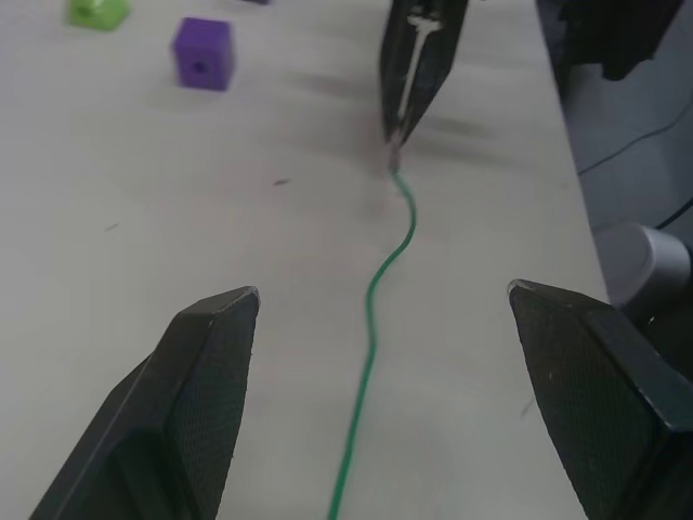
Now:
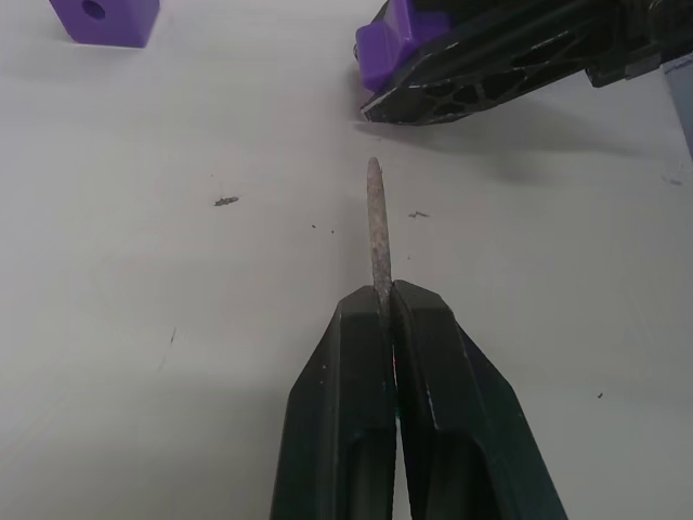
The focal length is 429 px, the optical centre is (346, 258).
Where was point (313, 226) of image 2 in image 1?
[336, 198]
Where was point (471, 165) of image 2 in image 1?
[435, 170]
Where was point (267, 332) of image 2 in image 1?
[310, 251]
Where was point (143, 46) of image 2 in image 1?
[226, 90]
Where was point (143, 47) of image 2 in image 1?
[226, 90]
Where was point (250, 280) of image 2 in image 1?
[299, 224]
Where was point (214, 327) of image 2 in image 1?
[278, 247]
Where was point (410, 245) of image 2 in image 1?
[396, 211]
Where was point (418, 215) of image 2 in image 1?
[401, 195]
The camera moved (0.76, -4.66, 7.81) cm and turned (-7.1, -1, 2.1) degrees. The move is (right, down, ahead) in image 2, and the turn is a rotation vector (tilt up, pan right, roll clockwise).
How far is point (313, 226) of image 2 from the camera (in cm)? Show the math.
Match in image 1: (336, 198)
Lens distortion: small
With the camera's turn undone = (336, 198) rotated by (7.1, 1, -2.1) degrees = (340, 143)
Parallax in y = 143 − 226 = -83 px
Pixels from centre = 143 − 258 = -115 px
Depth = (focal length × move down − pixels from centre × move ahead) ÷ parallax = (429 × (-4.66) − (-115) × 7.81) ÷ (-83) = (-1999.14 − (-898.15)) ÷ (-83) = -1100.99 ÷ (-83) = 13.3 cm
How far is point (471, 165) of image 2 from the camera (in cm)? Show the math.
Match in image 1: (435, 170)
Lens distortion: small
With the camera's turn undone = (435, 170) rotated by (7.1, 1, -2.1) degrees = (442, 109)
Parallax in y = 109 − 165 = -56 px
Pixels from centre = 109 − 258 = -149 px
Depth = (focal length × move down − pixels from centre × move ahead) ÷ parallax = (429 × (-4.66) − (-149) × 7.81) ÷ (-56) = (-1999.14 − (-1163.69)) ÷ (-56) = -835.45 ÷ (-56) = 14.9 cm
